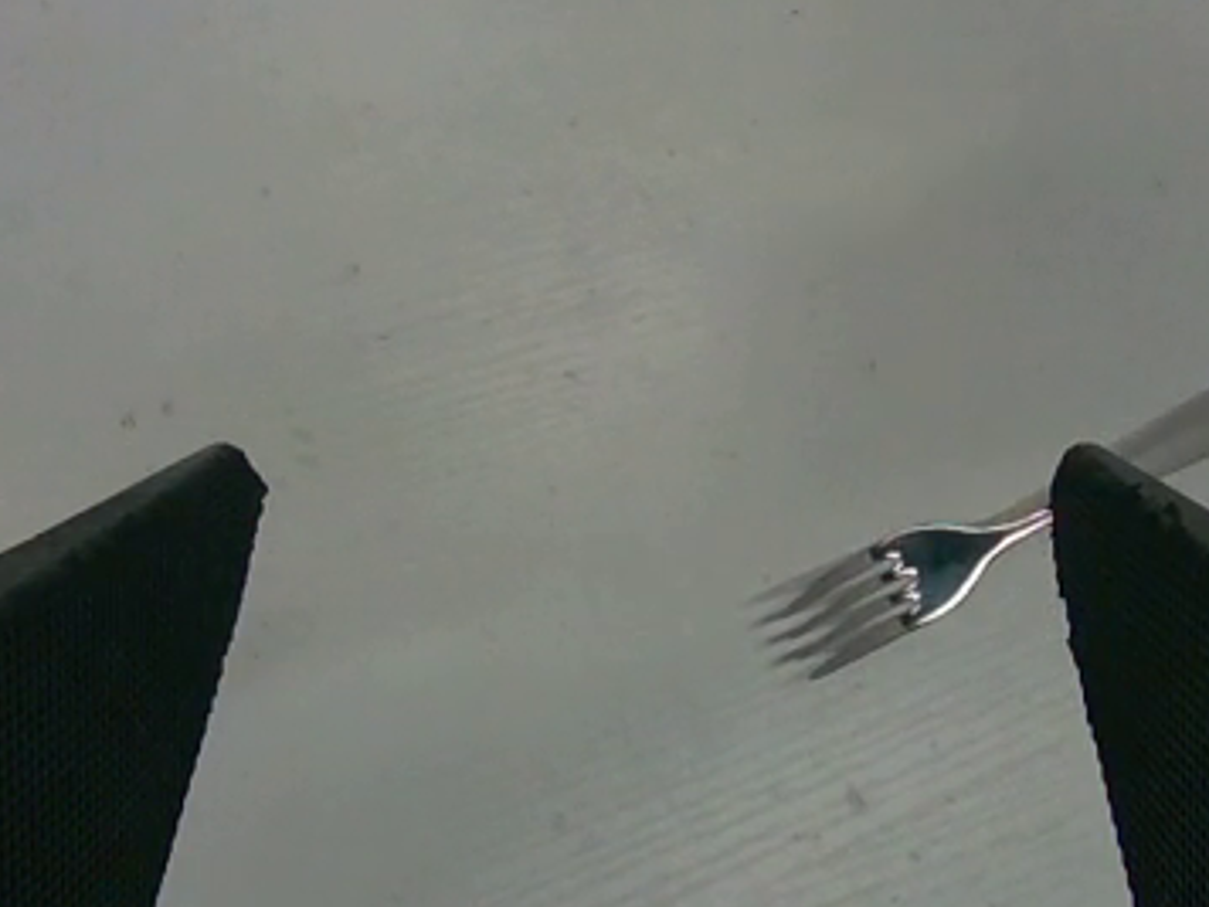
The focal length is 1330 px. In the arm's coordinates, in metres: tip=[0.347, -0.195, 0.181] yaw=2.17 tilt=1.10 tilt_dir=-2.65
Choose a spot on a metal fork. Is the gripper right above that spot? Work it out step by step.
Metal fork: at (830, 616)
Where the gripper would land: (510, 600)
Error right in the picture ≈ 0.078 m
Error up in the picture ≈ -0.003 m
Picture right, in the arm's axes = (cos(yaw), sin(yaw)) = (cos(2.17), sin(2.17)) = (-0.564, 0.826)
Picture up, in the arm's axes = (-sin(yaw), cos(yaw)) = (-0.826, -0.564)
Move = error right × picture right + error up × picture up = 0.078 × (-0.564, 0.826) + (-0.003) × (-0.826, -0.564) = (-0.042, 0.066) m
Target = tip + move = (0.347, -0.195) + (-0.042, 0.066) = (0.305, -0.129) m
Length of the move = √((-0.042)² + 0.066²) = 0.078 m
Lined up (within 0.02 m)? 0.078 ≥ 0.02, so no
